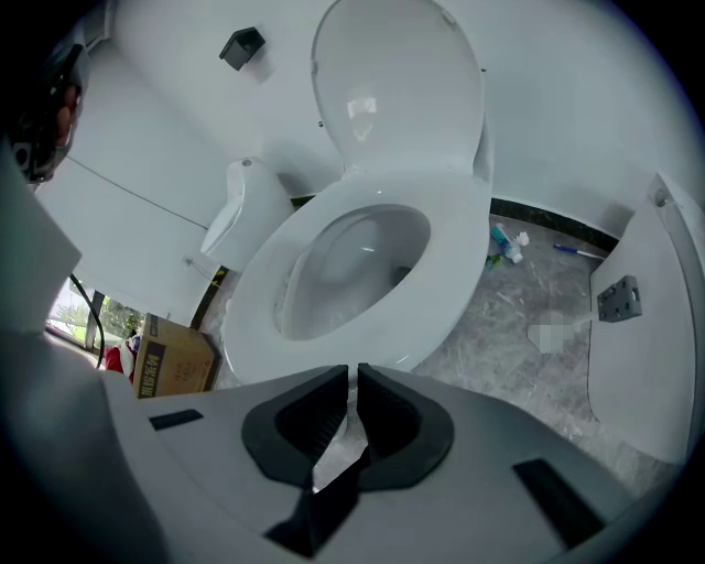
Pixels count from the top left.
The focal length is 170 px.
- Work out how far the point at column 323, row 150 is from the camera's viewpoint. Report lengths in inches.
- 29.4 in
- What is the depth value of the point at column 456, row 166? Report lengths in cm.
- 25.6 cm
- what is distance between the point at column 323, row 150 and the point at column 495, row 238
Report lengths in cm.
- 92.7 cm
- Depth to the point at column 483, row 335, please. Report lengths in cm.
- 45.5 cm
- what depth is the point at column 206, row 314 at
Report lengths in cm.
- 125.3 cm
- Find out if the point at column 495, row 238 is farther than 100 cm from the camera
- Nope
